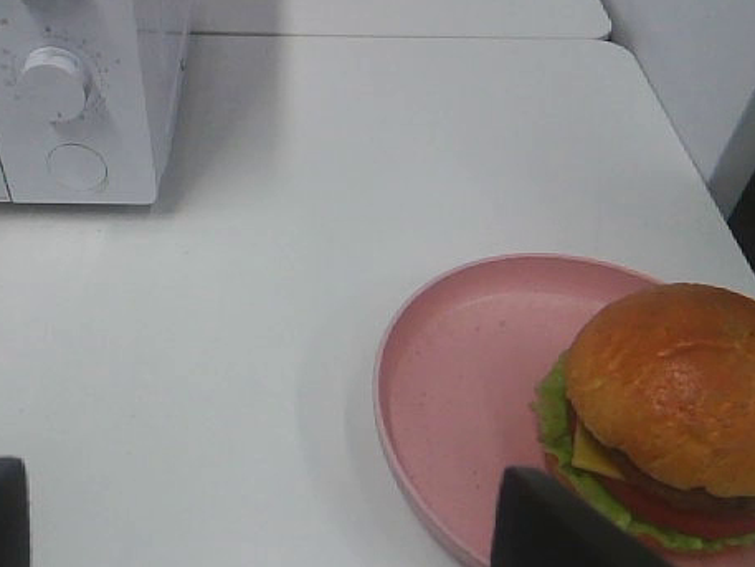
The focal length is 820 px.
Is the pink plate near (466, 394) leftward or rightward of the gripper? right
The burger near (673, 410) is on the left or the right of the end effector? right
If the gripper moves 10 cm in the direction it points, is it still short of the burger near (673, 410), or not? yes
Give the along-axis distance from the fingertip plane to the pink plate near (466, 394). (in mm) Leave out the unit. 280
